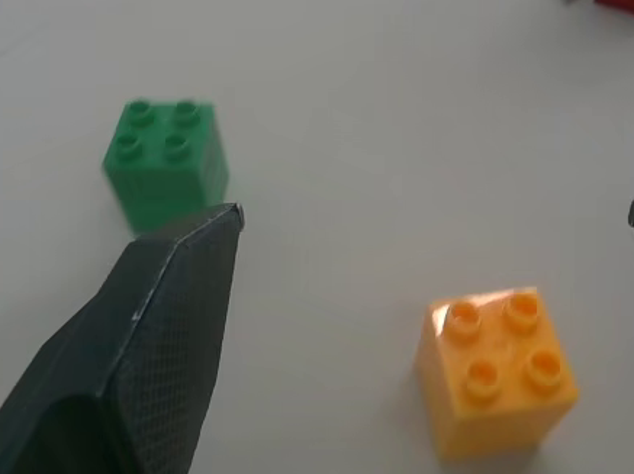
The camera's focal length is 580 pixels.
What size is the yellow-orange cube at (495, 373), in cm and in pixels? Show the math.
Physical span ≈ 4.1 cm
Endpoints: (482, 295), (508, 449)
Span in pixels = √((508 - 482)² + (449 - 295)²) = 156 px
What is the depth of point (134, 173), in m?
0.17
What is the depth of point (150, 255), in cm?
7.1
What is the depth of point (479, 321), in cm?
14.2
